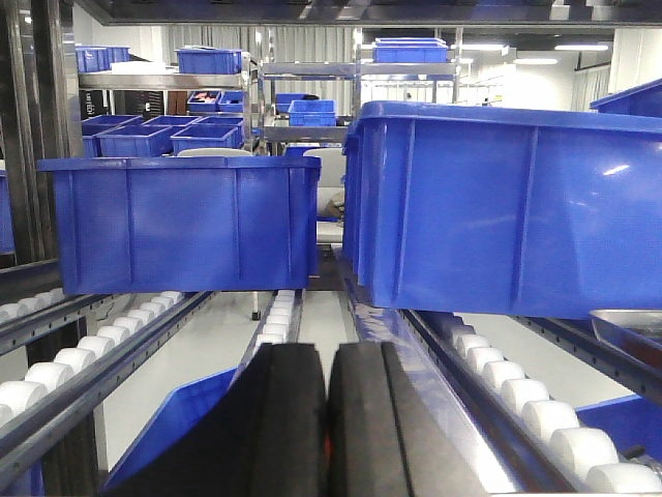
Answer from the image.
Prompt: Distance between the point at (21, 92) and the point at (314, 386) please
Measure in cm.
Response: 90.2 centimeters or so.

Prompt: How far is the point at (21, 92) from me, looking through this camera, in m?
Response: Maybe 0.820 meters.

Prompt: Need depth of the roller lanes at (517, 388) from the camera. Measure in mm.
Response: Somewhere near 328 millimeters.

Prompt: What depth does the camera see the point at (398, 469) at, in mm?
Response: Close to 70 millimeters.

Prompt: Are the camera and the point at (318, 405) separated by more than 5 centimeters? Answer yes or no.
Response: Yes.

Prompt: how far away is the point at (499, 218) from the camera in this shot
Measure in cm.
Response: About 43.4 centimeters.

